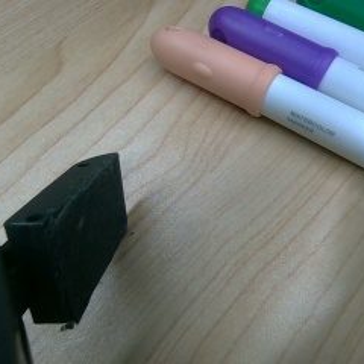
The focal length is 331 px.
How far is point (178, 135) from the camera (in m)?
0.114
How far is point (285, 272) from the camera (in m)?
0.095
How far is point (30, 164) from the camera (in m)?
0.109
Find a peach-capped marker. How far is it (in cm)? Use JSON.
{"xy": [212, 64], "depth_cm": 10.8}
